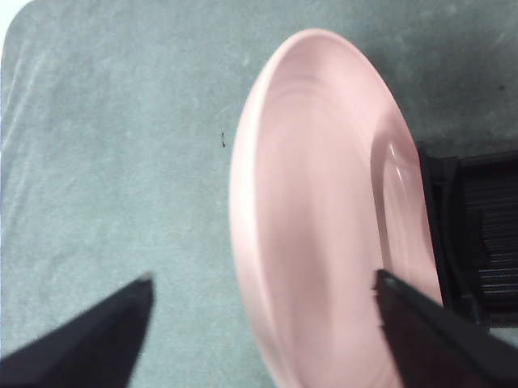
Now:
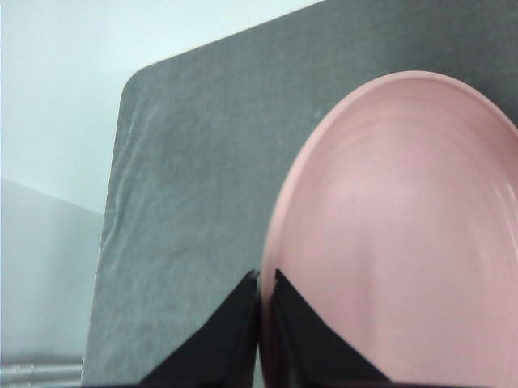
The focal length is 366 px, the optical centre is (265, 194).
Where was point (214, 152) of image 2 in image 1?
[113, 115]
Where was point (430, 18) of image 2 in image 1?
out of view
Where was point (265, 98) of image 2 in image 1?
[179, 38]
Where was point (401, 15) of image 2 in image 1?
out of view
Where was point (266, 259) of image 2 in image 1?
moved
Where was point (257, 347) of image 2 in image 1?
on the gripper
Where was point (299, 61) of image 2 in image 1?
out of view
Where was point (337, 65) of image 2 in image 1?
out of view
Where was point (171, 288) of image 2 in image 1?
[54, 304]
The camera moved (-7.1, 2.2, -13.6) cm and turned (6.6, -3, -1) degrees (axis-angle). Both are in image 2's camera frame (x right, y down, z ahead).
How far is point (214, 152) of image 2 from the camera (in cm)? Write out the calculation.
Match in image 1: (113, 115)
Lens distortion: small
With the camera's turn undone = (113, 115) rotated by (-6.6, 3, 1) degrees = (138, 157)
Shift in x = 138 - 214 = -76 px
Pixels from centre = 138 - 265 = -127 px
Depth = (focal length * move right - pixels from centre * move ahead) / shift = (366 * (-7.1) - (-127) * (-13.6)) / (-76) = (-2598.6 - 1727.2) / (-76) = -4325.8 / (-76) = 56.9 cm
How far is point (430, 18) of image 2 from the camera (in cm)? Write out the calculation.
Match in image 1: out of view, so can't triangulate
Depth by eye: about 49.2 cm
